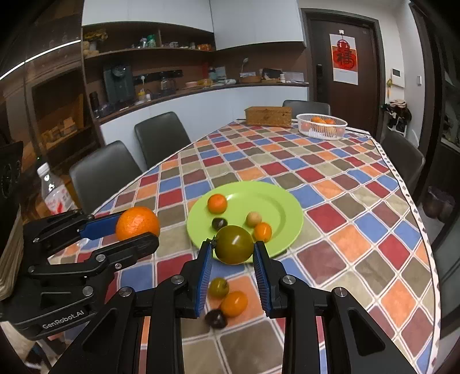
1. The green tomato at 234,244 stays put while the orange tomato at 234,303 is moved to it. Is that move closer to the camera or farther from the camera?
closer
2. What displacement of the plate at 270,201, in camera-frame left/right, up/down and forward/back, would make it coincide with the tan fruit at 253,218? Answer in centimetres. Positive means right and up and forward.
-4.3, -2.9, -6.2
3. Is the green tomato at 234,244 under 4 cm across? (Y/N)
Y
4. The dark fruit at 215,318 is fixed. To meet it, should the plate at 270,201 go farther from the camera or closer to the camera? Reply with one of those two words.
closer
